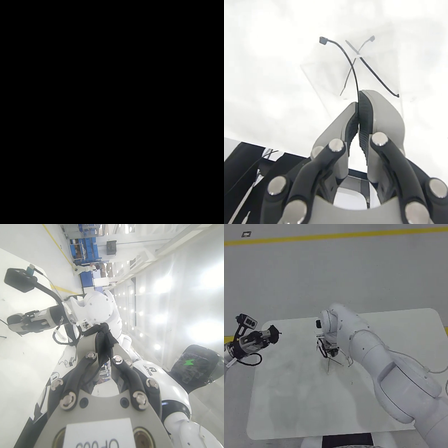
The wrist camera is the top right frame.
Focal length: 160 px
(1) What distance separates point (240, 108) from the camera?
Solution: 13.0 in
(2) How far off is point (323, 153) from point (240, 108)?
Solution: 12.0 in
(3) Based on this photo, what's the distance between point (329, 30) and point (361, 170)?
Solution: 14.0 in
